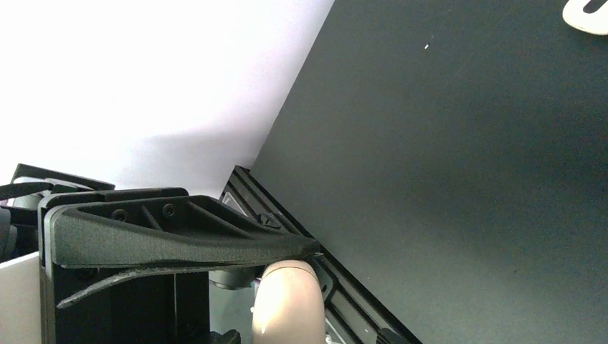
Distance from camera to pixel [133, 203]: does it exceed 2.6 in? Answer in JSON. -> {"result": true}
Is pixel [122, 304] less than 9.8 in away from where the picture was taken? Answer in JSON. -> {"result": true}
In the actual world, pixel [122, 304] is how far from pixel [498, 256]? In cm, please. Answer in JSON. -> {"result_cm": 29.8}
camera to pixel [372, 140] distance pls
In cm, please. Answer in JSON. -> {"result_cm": 43.8}
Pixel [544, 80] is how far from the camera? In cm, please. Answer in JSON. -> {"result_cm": 29.5}
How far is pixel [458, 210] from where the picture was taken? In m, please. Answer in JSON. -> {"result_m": 0.321}
